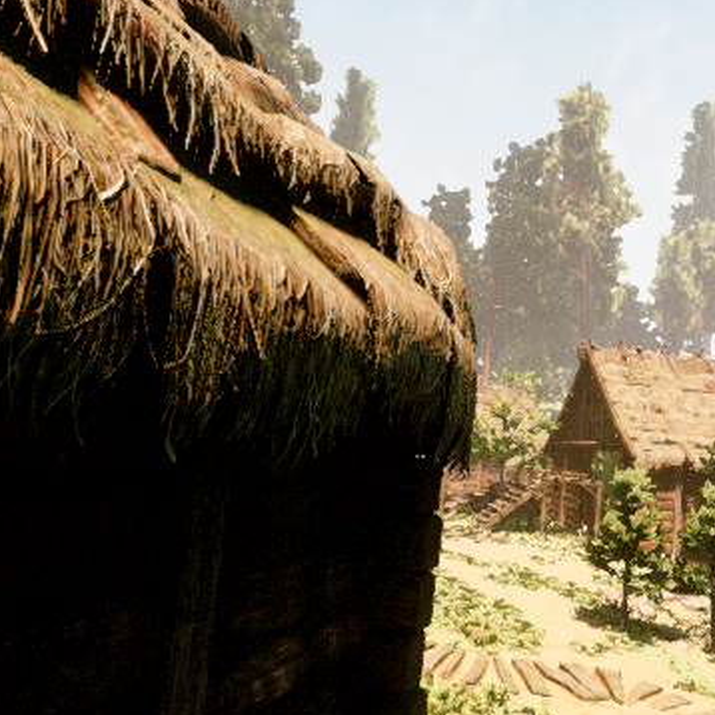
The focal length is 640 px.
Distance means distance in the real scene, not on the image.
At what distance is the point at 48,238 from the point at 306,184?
1.80 metres

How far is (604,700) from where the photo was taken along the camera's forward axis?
9.86 meters

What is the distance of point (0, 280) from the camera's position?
1.04m

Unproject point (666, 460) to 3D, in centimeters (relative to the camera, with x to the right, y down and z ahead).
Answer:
(1106, 369, 2257)

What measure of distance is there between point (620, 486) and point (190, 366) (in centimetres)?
1486

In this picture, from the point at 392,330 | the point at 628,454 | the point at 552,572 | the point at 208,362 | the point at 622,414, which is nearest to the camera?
the point at 208,362

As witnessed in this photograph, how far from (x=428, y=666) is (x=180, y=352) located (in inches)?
409

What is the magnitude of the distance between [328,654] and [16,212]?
313cm

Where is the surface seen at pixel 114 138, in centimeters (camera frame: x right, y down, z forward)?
(-59, -53, 159)

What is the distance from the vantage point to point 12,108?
1.16 metres

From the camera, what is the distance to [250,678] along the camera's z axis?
2.90m

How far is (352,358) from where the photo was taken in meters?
2.26

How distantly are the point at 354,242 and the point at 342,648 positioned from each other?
235 centimetres

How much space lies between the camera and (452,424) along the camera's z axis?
10.9 feet

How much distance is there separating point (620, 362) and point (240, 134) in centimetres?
2712

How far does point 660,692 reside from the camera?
1072 cm

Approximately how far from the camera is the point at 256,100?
11.8ft

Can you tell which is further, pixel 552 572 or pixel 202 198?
pixel 552 572

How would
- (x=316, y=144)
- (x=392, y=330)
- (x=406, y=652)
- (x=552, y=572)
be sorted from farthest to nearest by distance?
(x=552, y=572), (x=406, y=652), (x=316, y=144), (x=392, y=330)

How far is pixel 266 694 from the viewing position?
3.01 m

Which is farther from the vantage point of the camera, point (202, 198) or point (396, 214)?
point (396, 214)

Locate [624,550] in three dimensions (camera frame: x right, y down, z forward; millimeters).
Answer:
(6268, 4528, 14759)

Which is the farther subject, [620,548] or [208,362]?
[620,548]
